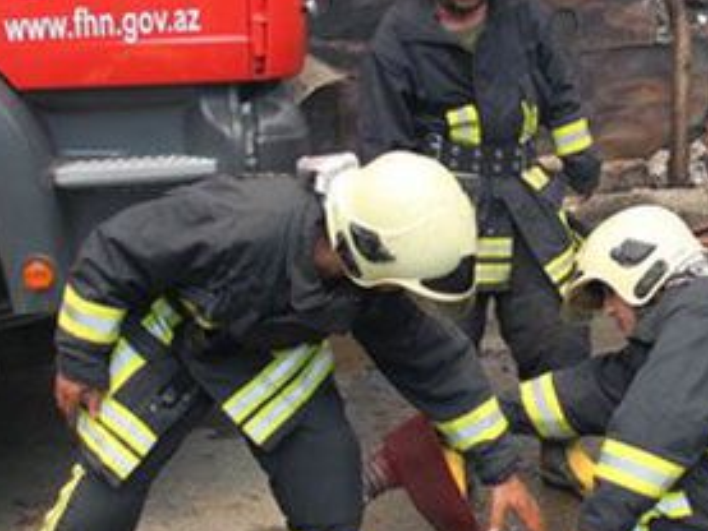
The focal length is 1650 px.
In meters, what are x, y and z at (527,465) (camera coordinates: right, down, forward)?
(0.53, 0.61, 4.99)

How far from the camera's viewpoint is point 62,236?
13.8ft

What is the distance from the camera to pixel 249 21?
14.0 ft

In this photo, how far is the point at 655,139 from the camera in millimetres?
8328

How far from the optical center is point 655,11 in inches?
322

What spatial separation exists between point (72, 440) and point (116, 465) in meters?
1.84

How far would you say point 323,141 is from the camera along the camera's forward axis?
675cm

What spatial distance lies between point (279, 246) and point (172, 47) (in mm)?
1010

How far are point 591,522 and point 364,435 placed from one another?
195 cm

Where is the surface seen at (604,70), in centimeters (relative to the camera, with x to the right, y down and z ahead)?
(126, -99, 823)

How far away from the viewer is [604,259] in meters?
3.51

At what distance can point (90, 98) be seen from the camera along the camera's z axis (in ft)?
13.9

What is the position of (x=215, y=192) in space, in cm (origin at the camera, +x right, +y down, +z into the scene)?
(-29, -15, 350)

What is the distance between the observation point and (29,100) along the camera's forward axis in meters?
4.22

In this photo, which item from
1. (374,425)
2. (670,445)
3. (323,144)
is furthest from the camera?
(323,144)

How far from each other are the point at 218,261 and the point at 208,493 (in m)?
1.58

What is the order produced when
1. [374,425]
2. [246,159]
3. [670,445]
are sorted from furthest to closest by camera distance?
[374,425], [246,159], [670,445]

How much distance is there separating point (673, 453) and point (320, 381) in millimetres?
852

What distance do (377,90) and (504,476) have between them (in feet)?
4.53

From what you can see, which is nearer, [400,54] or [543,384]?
[543,384]

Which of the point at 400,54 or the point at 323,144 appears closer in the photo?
the point at 400,54

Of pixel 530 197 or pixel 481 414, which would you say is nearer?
pixel 481 414

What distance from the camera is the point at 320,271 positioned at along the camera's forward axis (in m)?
3.39
